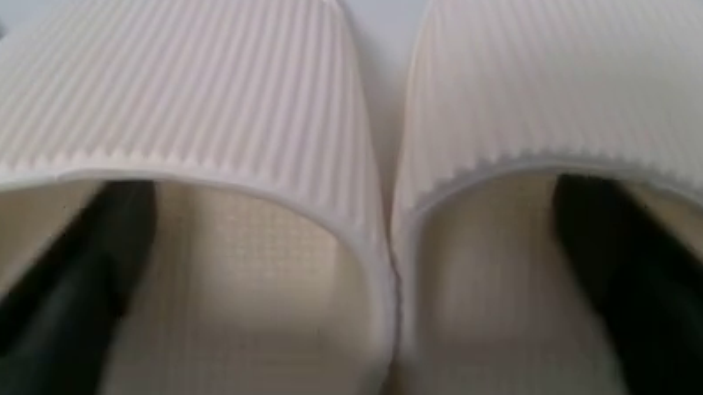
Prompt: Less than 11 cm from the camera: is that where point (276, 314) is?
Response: no

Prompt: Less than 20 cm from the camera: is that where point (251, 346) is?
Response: yes

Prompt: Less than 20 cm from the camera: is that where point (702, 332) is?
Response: yes

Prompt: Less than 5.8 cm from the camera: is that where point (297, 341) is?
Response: no

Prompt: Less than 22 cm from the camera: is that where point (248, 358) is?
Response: yes

